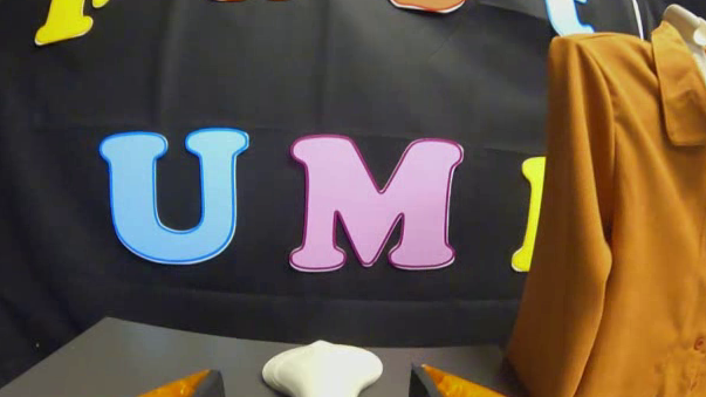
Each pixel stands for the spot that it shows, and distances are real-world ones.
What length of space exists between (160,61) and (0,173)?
52.7cm

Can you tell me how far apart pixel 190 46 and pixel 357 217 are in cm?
55.2

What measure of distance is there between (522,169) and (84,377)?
0.893 metres

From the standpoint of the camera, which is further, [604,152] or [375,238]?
[375,238]

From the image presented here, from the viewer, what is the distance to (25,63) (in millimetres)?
624

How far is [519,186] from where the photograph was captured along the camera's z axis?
31.84 inches

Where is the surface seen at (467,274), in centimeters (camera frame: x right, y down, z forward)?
(25.4, 18.8, 80.2)

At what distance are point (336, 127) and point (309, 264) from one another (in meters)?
0.327

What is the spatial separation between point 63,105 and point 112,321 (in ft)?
1.979

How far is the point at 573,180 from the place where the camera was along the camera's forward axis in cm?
28.0

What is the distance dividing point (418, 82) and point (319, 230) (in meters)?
0.417

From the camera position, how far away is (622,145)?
0.849 feet

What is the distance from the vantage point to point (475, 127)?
800mm

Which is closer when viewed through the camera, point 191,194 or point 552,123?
point 552,123

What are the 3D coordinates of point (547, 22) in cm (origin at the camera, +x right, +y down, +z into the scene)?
(52.6, -53.6, 82.4)

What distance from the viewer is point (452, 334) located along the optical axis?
0.805 metres

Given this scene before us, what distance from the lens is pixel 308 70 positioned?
752mm

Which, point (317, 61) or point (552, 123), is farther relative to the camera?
point (317, 61)

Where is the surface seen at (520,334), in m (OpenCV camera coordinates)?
(0.178, 0.159, 0.350)

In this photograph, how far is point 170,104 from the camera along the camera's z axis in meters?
0.714

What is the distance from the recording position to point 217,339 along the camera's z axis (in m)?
0.403
